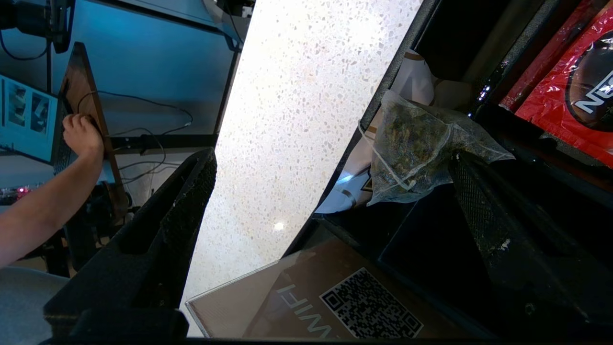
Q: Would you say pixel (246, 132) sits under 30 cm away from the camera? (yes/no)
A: No.
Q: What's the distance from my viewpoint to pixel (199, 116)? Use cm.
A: Approximately 178.8 cm.
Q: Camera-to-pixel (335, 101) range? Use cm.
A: Approximately 27.4 cm.
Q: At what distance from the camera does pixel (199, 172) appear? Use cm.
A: Approximately 10.0 cm.
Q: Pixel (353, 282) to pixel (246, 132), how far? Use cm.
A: Approximately 23.2 cm.
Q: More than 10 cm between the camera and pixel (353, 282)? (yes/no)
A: Yes.
